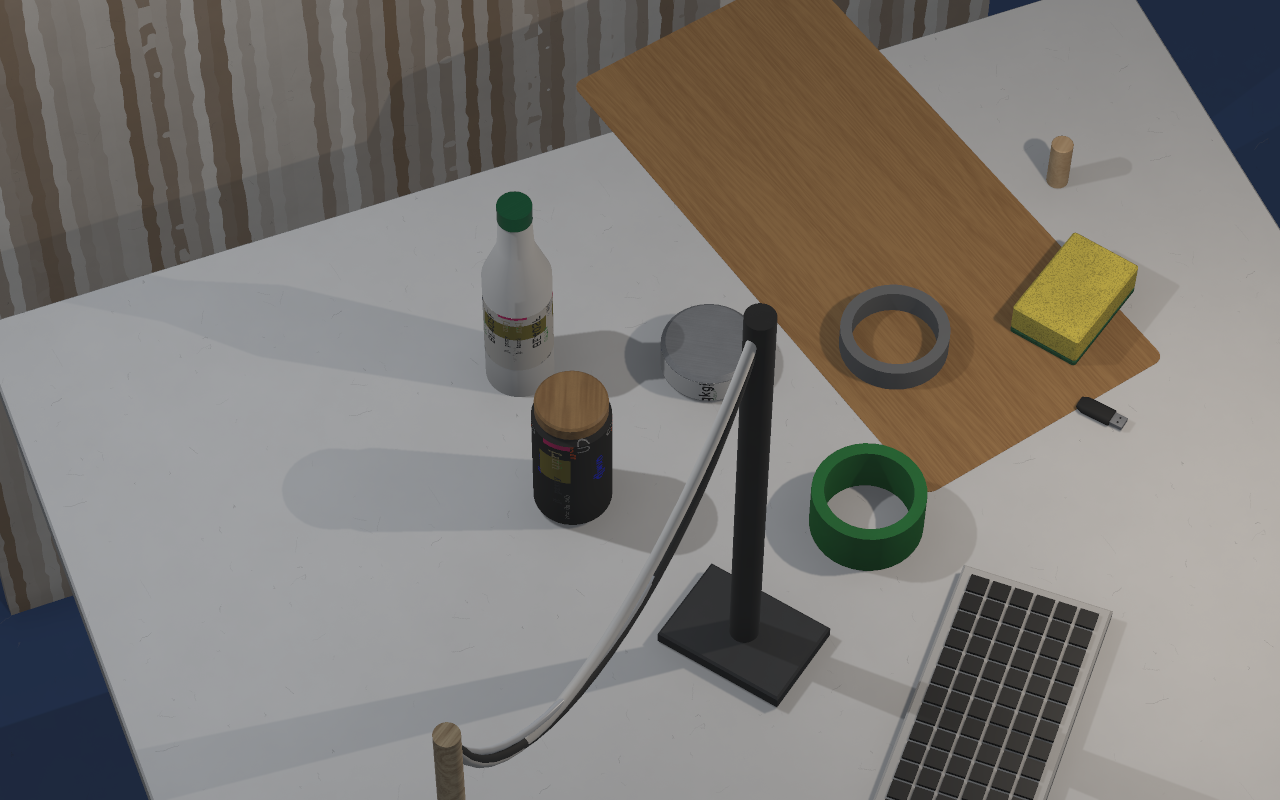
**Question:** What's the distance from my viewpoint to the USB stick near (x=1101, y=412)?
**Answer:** approximately 325 centimetres

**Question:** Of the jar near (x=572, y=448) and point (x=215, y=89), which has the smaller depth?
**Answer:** the jar near (x=572, y=448)

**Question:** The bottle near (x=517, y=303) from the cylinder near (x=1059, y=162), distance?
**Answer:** approximately 54 centimetres

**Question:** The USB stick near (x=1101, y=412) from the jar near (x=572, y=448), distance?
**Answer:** approximately 48 centimetres

